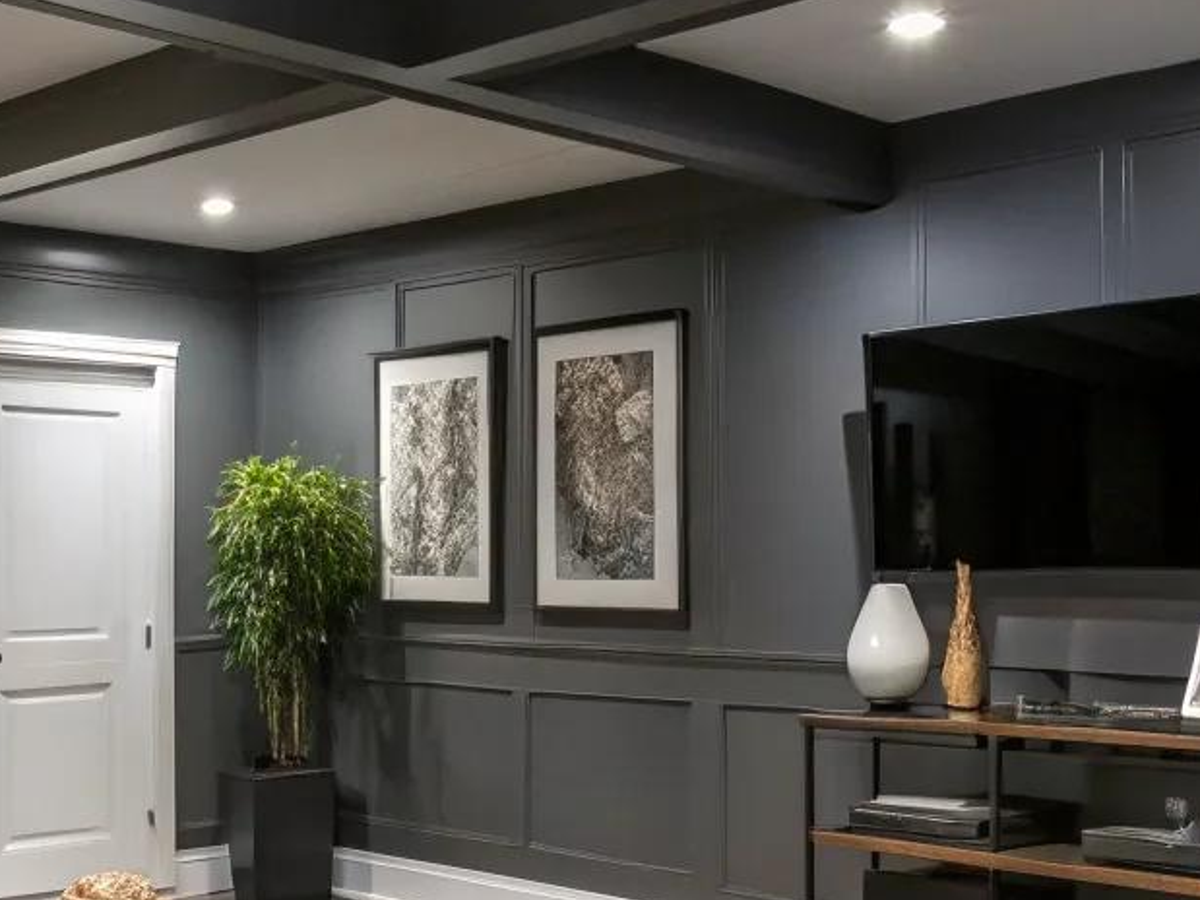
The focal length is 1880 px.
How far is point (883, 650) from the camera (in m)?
5.102
